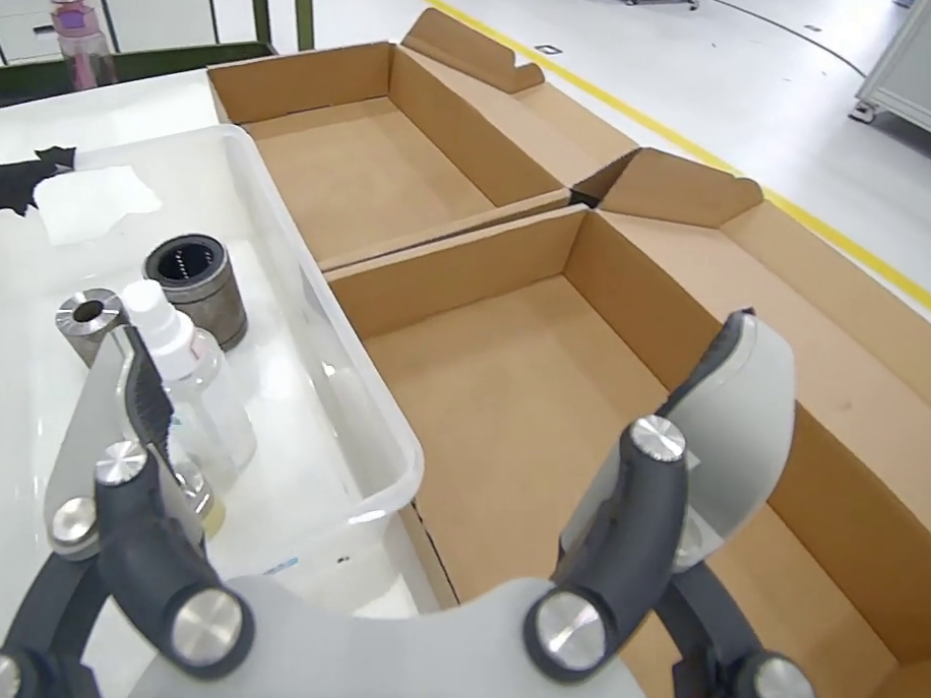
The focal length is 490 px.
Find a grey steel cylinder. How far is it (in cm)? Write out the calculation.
Pixel: (212, 305)
Opposite edges: (166, 242), (247, 323)
Apparent size = sqrt((247 - 166)^2 + (323 - 242)^2) = 115 px
Physical size: about 7.6 cm
Depth = focal length * physical size / apparent size = 490 * 7.6 / 115 = 32.4 cm
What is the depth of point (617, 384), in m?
0.346
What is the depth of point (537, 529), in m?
0.276
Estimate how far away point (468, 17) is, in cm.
276.0
